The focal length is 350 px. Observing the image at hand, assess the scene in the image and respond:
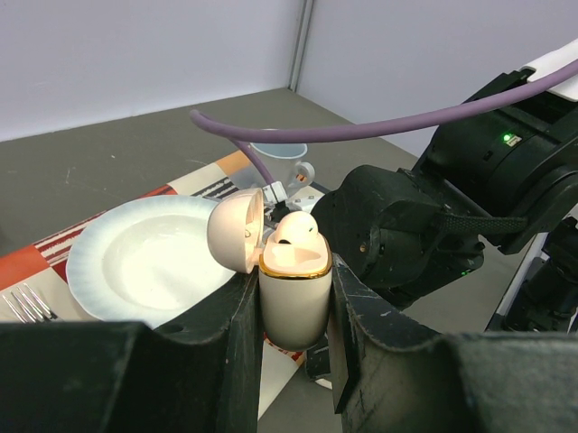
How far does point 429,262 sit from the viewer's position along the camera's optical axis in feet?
0.743

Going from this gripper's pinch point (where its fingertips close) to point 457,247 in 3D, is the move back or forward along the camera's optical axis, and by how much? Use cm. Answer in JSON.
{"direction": "forward", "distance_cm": 7.1}

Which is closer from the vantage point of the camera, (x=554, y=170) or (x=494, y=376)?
(x=494, y=376)

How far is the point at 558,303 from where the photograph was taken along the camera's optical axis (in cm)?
45.7

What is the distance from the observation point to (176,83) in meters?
0.762

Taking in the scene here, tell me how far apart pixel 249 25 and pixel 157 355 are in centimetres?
91.4

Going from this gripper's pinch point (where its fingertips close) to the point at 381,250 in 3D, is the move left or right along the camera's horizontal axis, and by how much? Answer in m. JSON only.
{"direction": "right", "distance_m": 0.044}

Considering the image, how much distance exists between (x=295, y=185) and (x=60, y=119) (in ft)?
1.466

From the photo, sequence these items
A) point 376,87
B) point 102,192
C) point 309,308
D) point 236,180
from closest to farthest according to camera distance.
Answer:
point 309,308 → point 102,192 → point 236,180 → point 376,87

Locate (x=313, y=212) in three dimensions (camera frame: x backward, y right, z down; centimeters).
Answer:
(-21.6, 1.2, -0.3)

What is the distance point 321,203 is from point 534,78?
0.474 ft

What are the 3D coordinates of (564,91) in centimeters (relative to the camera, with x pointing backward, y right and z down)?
(-19.1, 14.8, -6.9)

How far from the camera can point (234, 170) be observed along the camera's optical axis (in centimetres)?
59.3

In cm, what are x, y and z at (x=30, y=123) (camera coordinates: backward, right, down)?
(-59.3, -44.8, -16.0)

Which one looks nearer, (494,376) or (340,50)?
(494,376)

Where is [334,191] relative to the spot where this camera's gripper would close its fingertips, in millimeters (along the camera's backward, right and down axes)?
(-52, 22, -34)

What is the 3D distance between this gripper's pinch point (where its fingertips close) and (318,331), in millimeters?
45

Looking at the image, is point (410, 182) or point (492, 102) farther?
point (410, 182)

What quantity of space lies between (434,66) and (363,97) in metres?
0.193

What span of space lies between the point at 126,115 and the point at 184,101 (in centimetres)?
13.8

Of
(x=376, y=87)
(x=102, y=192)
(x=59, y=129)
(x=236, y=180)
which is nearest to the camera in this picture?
(x=102, y=192)

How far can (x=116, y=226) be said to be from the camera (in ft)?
1.357

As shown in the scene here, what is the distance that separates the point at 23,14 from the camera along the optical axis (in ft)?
1.693

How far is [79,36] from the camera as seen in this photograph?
0.581 metres

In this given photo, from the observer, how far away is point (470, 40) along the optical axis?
703 millimetres

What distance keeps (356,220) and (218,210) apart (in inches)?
3.77

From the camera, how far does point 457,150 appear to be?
0.215 meters
